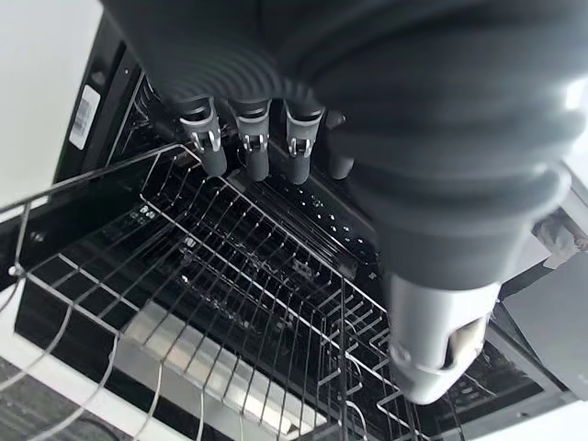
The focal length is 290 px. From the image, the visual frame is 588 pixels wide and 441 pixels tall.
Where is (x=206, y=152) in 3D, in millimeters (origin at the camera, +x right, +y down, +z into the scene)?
(-49, -44, 149)

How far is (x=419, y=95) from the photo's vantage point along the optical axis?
45 mm

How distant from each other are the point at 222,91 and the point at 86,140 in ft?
0.746

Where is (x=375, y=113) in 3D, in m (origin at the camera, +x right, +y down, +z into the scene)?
(0.014, -0.023, 0.052)

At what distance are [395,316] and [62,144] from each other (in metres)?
0.305

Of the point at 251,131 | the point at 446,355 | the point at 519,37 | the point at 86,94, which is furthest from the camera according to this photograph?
the point at 86,94

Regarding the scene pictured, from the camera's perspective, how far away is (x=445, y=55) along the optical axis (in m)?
0.041

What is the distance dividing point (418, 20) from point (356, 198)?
36 millimetres

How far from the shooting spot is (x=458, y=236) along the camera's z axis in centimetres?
5.6

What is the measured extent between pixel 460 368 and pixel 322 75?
94 millimetres

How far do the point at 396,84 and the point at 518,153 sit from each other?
0.022m

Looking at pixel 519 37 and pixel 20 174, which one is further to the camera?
pixel 20 174

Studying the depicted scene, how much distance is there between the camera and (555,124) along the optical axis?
4.3 cm

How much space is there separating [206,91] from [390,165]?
62 millimetres

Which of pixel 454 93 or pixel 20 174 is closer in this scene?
pixel 454 93

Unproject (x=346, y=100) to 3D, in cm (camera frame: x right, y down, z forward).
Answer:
(0.9, -2.7, 5.6)

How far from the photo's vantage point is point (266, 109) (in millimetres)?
139

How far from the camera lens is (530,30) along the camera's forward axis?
3.8 centimetres

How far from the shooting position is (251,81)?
0.076 metres

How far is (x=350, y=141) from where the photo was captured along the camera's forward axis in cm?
6.1

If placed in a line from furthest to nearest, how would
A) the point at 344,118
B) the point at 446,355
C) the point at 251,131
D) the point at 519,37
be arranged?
the point at 251,131
the point at 446,355
the point at 344,118
the point at 519,37

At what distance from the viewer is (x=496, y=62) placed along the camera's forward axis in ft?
0.129

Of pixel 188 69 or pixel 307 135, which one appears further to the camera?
pixel 307 135
